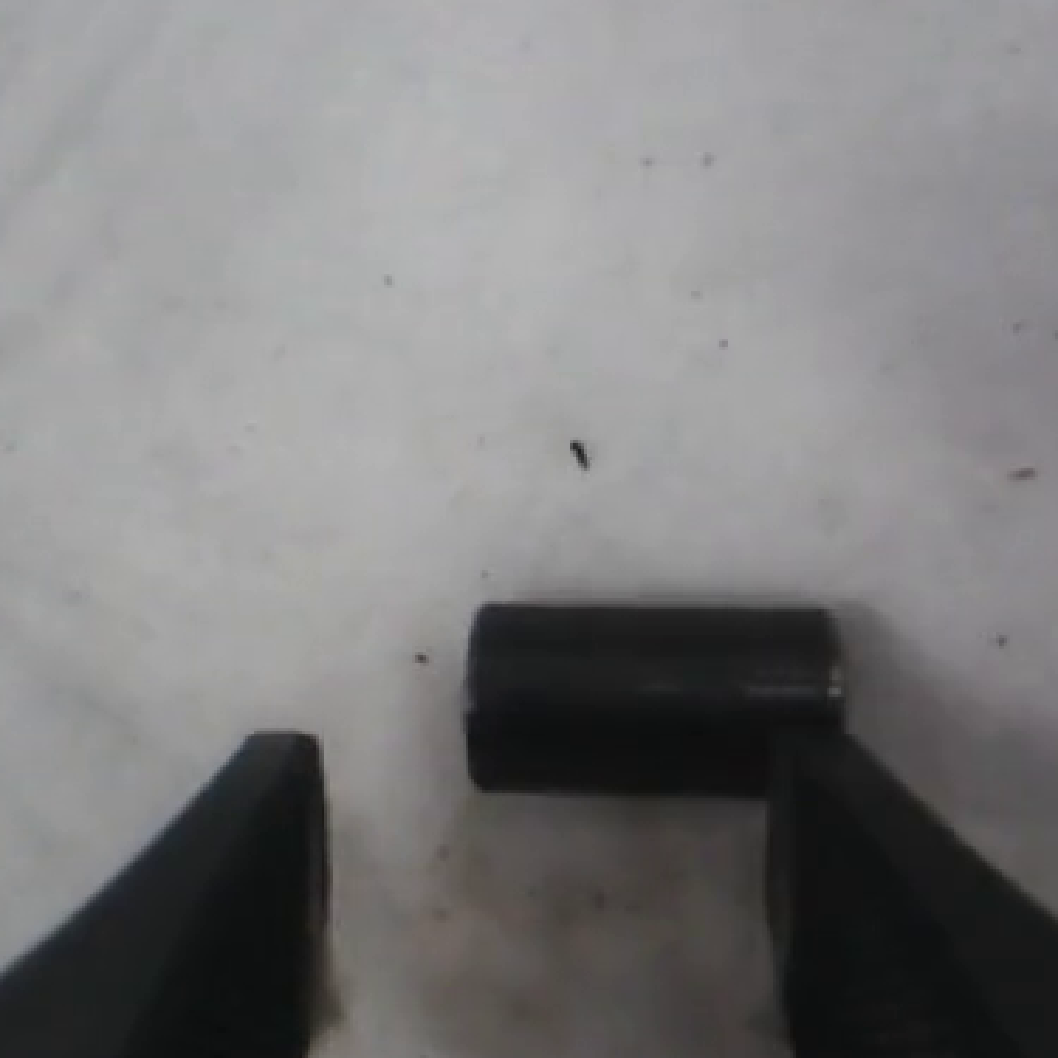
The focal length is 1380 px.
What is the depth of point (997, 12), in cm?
12.5
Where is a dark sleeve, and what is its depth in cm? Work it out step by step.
Location: (658, 692)
Edges: (466, 701), (842, 701)
Size in pixels = 842 - 466 = 376 px
True size ≈ 3.3 cm
Depth = focal length * true size / size in pixels = 1380 * 3.3 / 376 = 12.1 cm
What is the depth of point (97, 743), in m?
0.149
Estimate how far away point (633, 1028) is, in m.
0.142
